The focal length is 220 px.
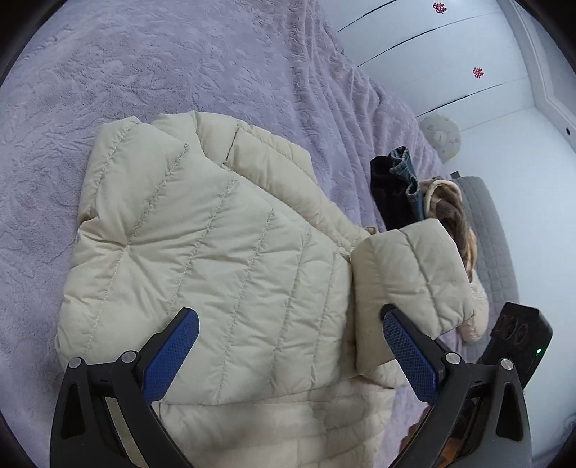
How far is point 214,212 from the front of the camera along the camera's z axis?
131 millimetres

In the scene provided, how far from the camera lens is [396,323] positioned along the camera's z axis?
0.09m

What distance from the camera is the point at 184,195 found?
0.381ft

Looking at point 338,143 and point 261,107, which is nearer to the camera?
point 261,107

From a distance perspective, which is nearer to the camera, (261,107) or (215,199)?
(215,199)

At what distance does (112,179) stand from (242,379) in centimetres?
13.5

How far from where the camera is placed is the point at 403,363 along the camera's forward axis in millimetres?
80

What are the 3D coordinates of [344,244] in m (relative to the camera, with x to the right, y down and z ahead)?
(0.063, 0.001, 0.252)

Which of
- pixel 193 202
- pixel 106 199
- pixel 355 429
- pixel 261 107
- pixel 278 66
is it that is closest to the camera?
pixel 106 199

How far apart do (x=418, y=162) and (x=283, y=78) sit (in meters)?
0.67

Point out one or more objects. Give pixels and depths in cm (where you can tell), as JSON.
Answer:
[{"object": "fuzzy lilac bedspread", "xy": [179, 61]}, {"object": "jacket", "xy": [202, 259], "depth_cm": 12.2}]

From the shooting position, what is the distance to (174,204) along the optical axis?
111 mm

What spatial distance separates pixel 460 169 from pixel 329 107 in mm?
1758

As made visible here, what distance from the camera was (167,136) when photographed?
4.24 inches

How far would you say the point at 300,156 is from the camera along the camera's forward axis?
21.3 cm

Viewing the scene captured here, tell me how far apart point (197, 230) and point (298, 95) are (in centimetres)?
34.8

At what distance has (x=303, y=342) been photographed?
0.16 meters

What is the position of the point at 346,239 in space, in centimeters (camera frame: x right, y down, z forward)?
(7.0, -0.5, 26.5)
